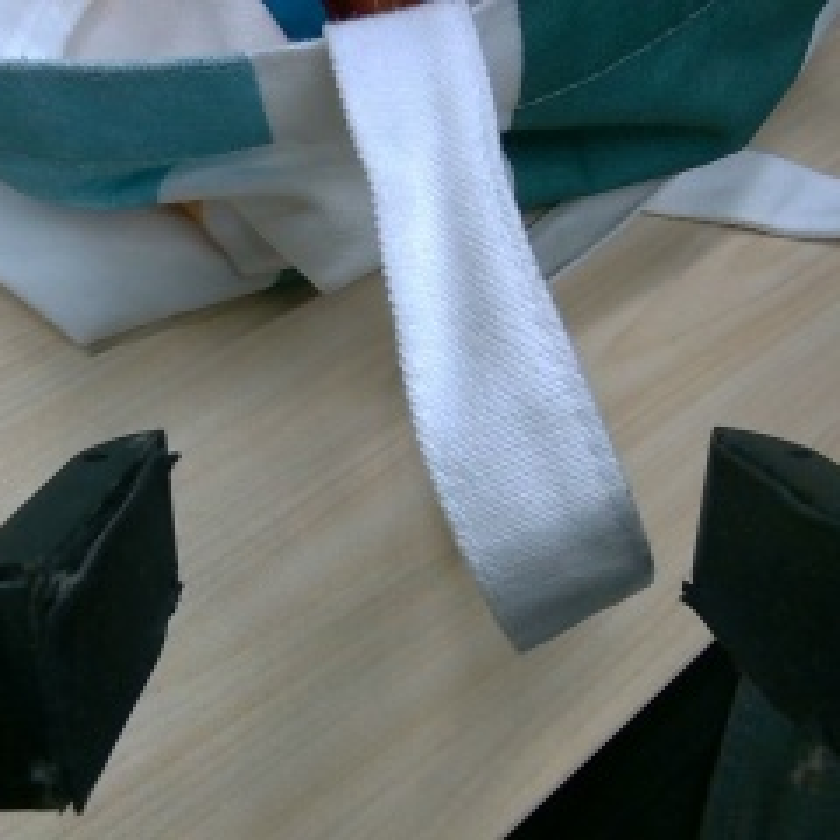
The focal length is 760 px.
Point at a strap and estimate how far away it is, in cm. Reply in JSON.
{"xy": [516, 439], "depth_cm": 10.3}
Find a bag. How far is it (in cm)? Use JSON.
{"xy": [159, 155], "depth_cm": 13.8}
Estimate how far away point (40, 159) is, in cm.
13.8
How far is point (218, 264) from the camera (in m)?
0.182
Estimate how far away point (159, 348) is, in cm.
19.0
